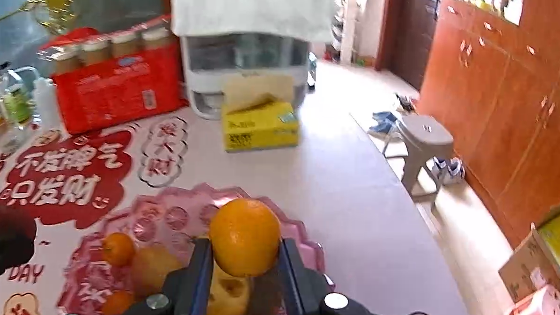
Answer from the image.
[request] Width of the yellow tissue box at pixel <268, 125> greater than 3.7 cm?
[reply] Yes
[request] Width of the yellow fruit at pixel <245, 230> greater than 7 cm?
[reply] No
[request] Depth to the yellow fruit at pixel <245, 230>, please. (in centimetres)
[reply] Approx. 11.0 cm
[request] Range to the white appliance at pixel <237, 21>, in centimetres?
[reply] Approx. 44.5 cm
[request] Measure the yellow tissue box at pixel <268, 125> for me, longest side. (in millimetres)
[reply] Approx. 132 mm
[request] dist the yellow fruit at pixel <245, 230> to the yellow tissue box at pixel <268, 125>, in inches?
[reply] Approx. 15.6 in
